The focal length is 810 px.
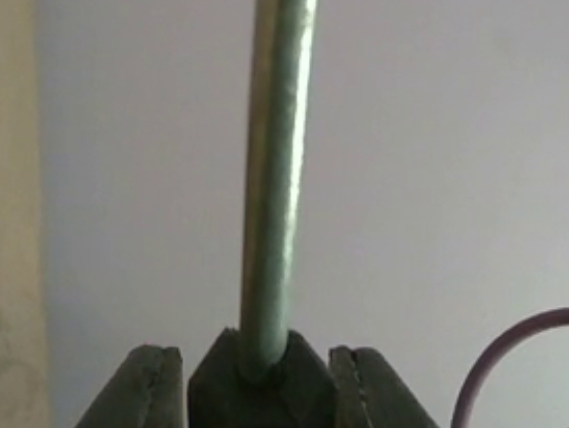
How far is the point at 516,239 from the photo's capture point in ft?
2.629

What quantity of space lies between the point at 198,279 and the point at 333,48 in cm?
27.2

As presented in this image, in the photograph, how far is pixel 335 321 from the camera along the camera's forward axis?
2.613ft

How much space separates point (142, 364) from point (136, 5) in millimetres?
808

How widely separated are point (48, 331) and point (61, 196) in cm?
13.1

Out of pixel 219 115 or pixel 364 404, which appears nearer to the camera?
pixel 364 404

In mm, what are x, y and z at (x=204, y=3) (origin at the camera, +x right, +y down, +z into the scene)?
(-86, -225, 846)

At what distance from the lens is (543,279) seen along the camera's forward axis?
2.612ft

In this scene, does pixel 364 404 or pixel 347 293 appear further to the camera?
pixel 347 293

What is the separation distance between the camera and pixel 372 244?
80.6 cm

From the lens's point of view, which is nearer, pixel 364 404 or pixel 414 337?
pixel 364 404

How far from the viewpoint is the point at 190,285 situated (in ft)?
2.637

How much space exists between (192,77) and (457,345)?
1.217 feet

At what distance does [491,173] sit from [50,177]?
0.440 m

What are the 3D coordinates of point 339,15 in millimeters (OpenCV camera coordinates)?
(58, -209, 841)

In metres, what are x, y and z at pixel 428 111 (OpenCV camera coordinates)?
(0.146, -0.105, 0.824)

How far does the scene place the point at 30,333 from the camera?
26.97 inches

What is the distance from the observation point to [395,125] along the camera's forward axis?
823 millimetres

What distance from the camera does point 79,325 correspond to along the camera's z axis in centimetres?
79.4

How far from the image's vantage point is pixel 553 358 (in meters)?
0.762

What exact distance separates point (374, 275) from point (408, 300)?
0.039 metres
